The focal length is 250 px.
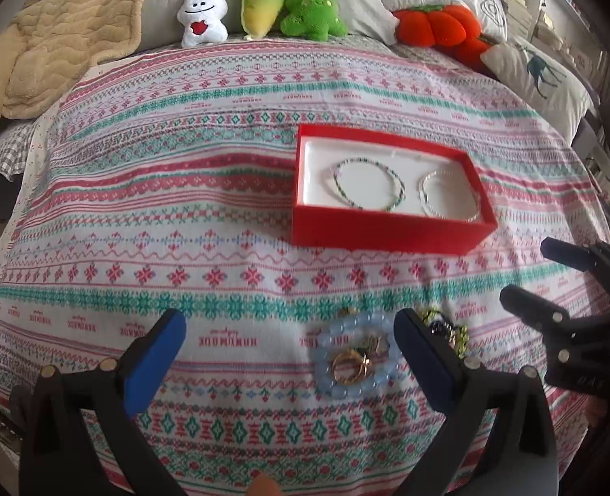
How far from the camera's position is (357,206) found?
0.187 m

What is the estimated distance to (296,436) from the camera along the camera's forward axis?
0.429 ft

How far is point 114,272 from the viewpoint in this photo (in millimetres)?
155

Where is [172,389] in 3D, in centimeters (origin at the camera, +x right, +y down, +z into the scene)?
(-9.3, 10.2, 13.8)

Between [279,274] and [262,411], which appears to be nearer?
[262,411]

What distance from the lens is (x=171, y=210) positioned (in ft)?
0.642

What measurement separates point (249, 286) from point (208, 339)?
1.89 inches

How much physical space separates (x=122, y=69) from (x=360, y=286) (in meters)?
0.545

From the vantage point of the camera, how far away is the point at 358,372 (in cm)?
16.2

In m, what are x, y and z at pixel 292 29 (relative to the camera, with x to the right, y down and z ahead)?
(-0.019, -0.501, 0.408)

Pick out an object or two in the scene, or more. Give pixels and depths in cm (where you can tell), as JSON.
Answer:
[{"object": "dark beaded bracelet", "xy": [368, 182]}, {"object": "silvery bracelet", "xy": [451, 196]}, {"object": "pale blue bead bracelet", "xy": [353, 353]}, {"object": "patterned bedspread", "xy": [177, 229], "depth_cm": 18.5}]

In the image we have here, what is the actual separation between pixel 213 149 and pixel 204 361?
0.654 ft

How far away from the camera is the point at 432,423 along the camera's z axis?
135 millimetres

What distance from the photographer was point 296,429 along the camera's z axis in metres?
0.135

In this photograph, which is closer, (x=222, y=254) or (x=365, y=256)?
(x=222, y=254)

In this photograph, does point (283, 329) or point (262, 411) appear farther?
point (283, 329)

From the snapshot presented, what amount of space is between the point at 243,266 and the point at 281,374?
8.4 centimetres

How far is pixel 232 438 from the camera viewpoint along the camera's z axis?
0.409ft
